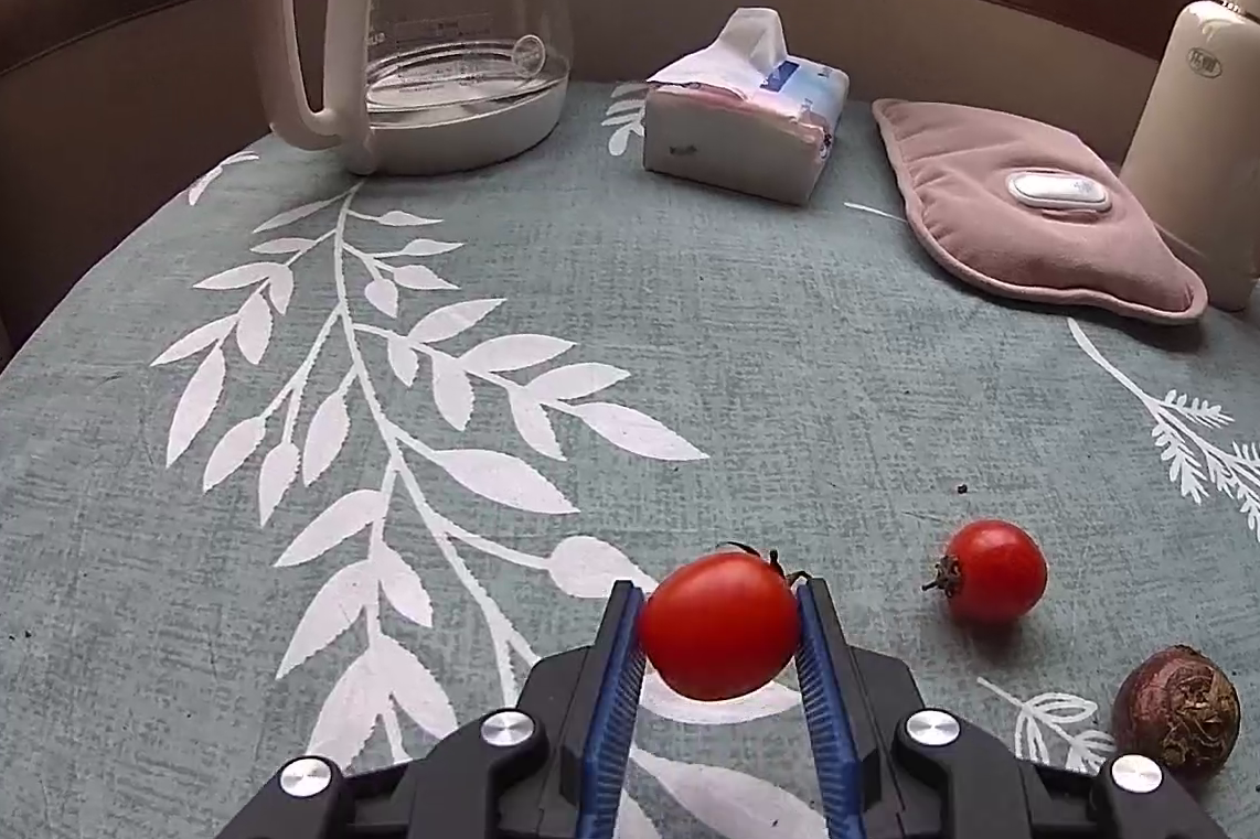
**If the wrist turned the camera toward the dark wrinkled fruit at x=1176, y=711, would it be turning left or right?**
Right.

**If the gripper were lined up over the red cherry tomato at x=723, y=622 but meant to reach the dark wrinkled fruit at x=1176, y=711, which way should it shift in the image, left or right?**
Right.

